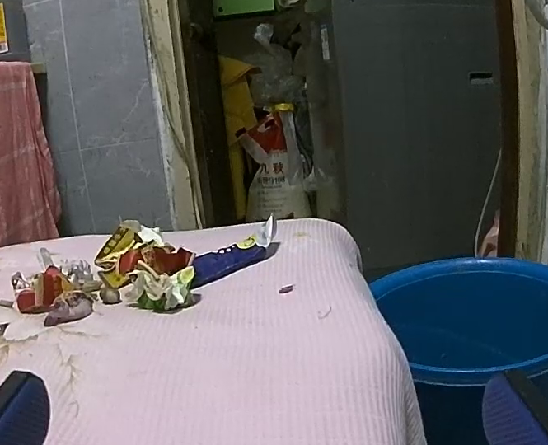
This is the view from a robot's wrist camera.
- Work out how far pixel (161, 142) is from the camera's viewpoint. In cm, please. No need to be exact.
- 91 centimeters
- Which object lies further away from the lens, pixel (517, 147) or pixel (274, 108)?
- Pixel (274, 108)
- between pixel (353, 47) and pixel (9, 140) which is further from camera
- Pixel (353, 47)
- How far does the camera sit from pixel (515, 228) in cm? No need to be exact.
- 102 centimeters
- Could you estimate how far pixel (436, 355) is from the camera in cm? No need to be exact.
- 63 centimeters
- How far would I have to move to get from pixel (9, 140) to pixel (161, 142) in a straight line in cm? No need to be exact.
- 29 centimeters
